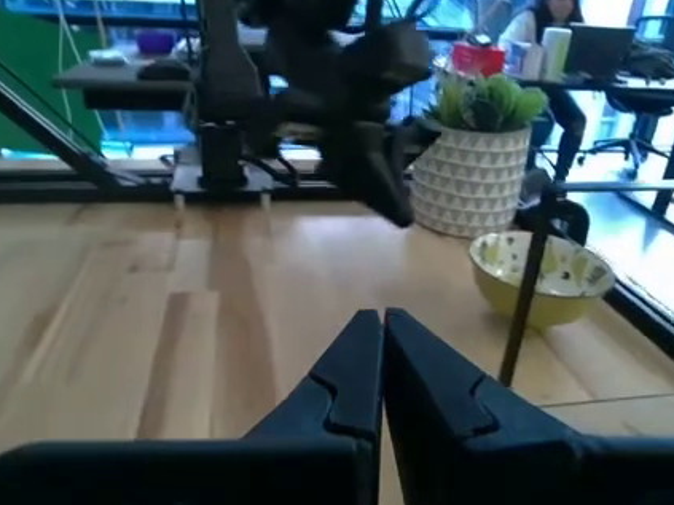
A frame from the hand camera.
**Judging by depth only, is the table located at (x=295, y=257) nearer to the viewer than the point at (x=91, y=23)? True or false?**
True.

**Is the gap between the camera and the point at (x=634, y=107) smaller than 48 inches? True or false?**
False.

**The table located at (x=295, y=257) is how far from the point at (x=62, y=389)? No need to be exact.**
10 inches.

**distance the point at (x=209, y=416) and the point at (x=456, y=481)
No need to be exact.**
12 inches.

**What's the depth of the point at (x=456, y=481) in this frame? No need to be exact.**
2 inches.

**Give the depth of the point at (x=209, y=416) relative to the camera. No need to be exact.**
13 inches.

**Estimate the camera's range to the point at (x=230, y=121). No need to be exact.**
25 inches.

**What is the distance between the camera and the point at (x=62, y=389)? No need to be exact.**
14 inches.

